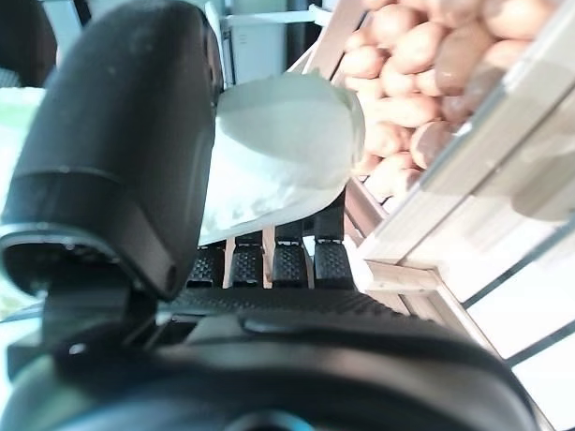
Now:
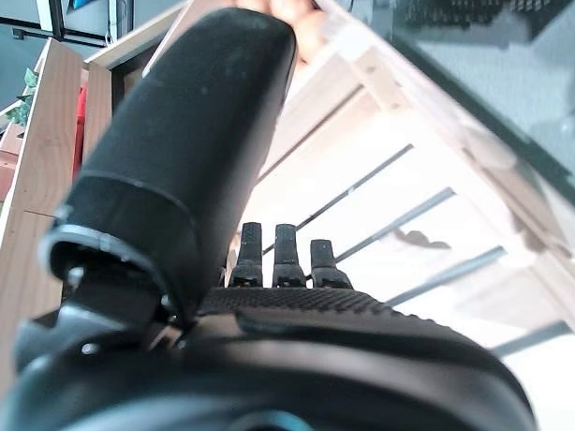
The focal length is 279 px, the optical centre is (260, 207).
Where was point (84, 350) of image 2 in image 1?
on the gripper
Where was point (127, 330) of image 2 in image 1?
on the gripper
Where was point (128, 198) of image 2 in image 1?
on the gripper
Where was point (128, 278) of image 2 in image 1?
on the gripper
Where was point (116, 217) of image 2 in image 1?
on the gripper
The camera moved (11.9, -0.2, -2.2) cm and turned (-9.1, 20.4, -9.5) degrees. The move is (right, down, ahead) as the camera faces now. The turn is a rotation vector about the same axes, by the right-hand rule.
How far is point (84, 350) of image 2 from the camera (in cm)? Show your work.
Match in image 1: it moves with the camera, so can't triangulate
Depth ≈ 5.1 cm
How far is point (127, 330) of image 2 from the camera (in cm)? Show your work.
Match in image 1: it moves with the camera, so can't triangulate
Depth ≈ 4.9 cm
